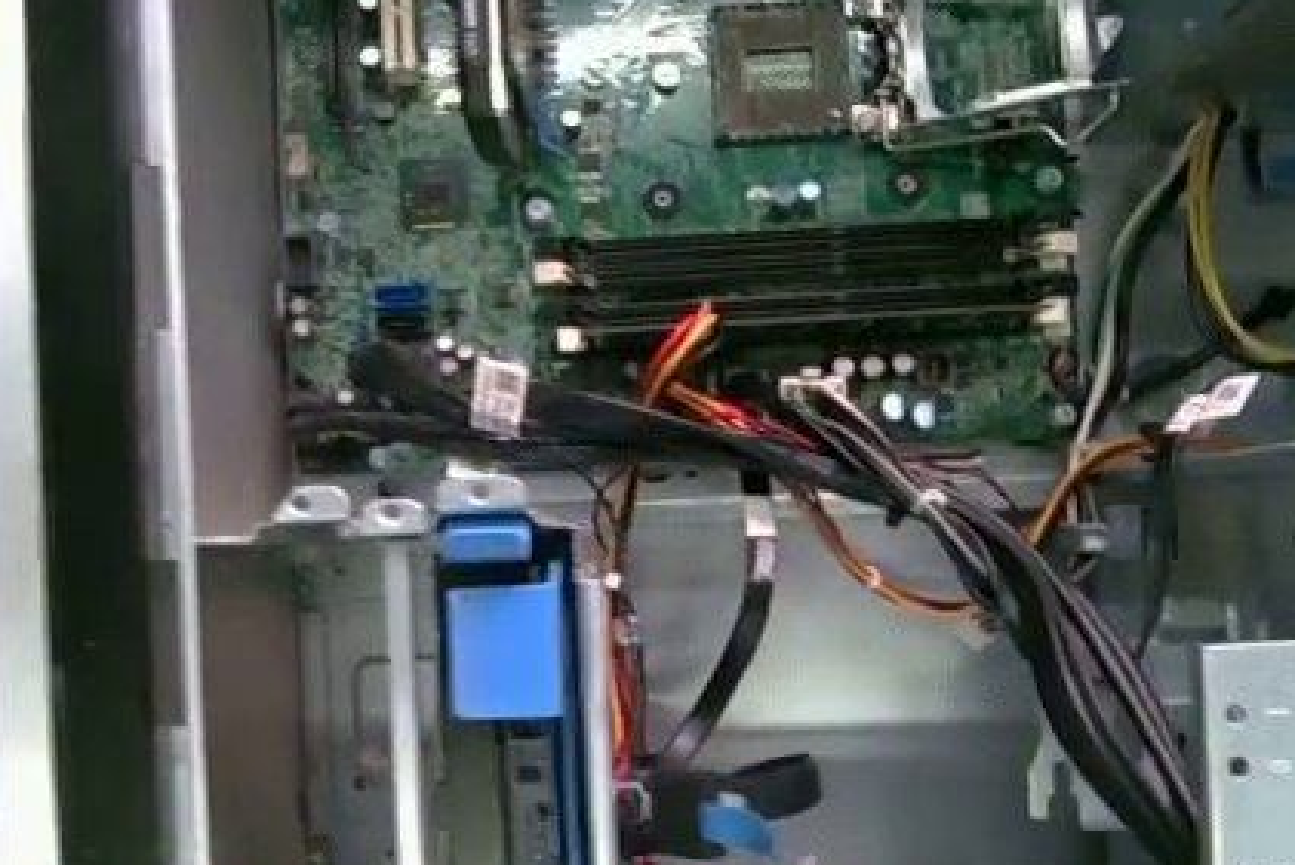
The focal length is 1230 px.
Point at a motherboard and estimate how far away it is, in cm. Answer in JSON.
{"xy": [647, 47], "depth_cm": 37.9}
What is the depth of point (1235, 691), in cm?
22.8
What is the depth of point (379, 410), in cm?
33.8
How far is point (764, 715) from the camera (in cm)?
39.2
